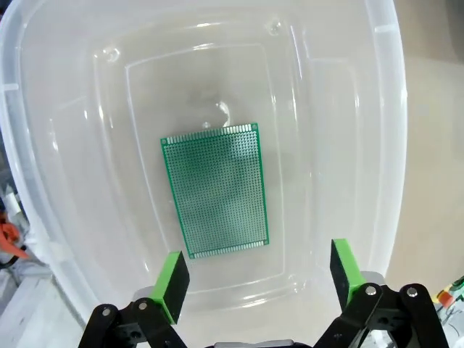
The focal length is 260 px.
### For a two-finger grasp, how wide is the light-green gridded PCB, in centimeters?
Probably around 8.1 cm.

